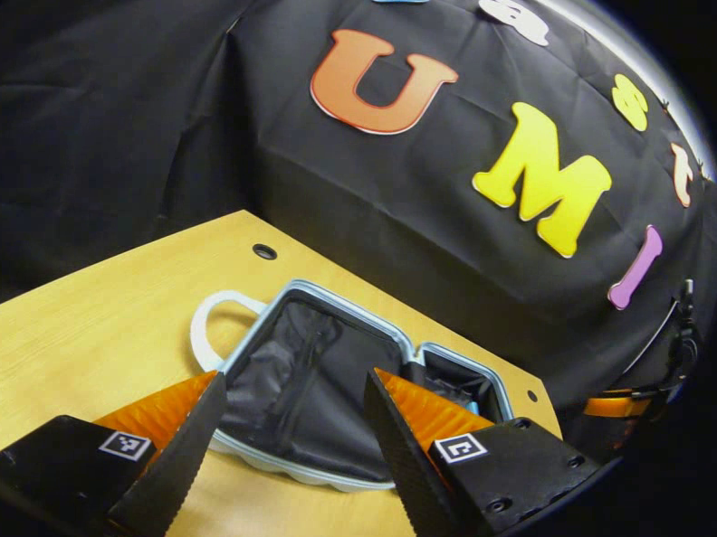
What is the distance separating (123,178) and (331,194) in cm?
51.3

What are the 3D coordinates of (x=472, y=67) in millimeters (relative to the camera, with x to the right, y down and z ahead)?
(289, -498, 456)

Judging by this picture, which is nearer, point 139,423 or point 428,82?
point 139,423

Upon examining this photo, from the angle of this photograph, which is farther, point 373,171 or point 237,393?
point 373,171

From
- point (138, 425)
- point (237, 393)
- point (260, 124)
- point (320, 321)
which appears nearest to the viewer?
point (138, 425)

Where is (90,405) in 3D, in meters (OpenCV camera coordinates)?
(-0.222, 0.146, 0.137)

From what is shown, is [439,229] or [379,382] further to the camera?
[439,229]

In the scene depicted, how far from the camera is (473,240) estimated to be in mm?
612

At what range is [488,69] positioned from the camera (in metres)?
0.451

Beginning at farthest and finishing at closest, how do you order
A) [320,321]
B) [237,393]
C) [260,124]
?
[260,124] → [320,321] → [237,393]

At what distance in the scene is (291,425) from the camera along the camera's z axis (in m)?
0.227

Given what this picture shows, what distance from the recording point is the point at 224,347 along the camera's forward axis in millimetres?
298

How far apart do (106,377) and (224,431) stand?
0.130 metres

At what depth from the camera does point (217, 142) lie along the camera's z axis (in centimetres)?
57.2

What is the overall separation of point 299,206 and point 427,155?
1.039 feet

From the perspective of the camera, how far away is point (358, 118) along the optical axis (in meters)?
0.536

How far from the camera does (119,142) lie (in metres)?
0.417

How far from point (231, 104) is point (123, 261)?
0.506 meters

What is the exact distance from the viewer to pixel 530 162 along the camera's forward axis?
1.738 feet

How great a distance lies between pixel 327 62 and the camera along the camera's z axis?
0.482 metres

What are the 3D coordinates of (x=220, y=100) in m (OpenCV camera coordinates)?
(-0.317, -0.470, 0.527)

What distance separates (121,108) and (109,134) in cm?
7.3

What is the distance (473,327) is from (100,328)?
765mm
